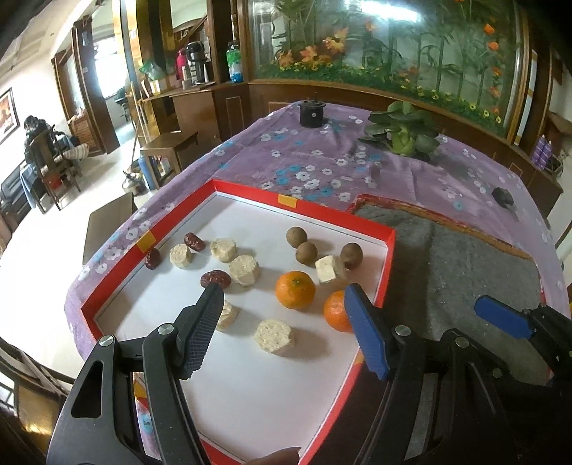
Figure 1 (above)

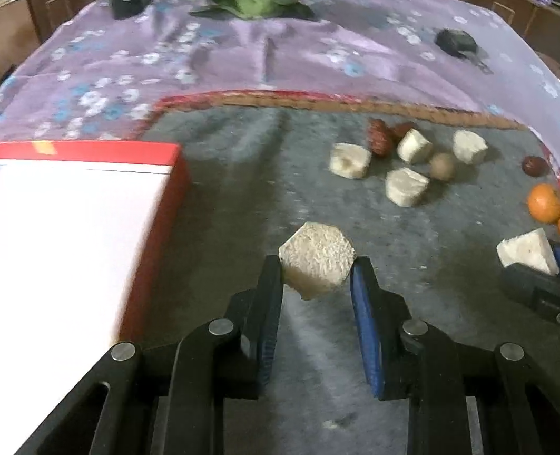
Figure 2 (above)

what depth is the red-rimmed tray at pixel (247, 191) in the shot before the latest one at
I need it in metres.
Relative to the camera, the red-rimmed tray at pixel (247, 191) in the shot before the latest one sits at a depth of 0.290 m.
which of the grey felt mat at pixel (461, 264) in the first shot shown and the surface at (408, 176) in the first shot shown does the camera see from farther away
Between the grey felt mat at pixel (461, 264) in the first shot shown and the surface at (408, 176) in the first shot shown, the one lying at greater depth is the surface at (408, 176) in the first shot shown.
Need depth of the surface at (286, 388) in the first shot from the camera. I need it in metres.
From the look of it, the surface at (286, 388) in the first shot is 0.140 m from the camera.
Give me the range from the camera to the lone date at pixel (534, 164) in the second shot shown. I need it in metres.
From the look of it, the lone date at pixel (534, 164) in the second shot shown is 0.218 m from the camera.
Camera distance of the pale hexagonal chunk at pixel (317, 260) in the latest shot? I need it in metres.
Looking through the camera, the pale hexagonal chunk at pixel (317, 260) in the latest shot is about 0.116 m away.
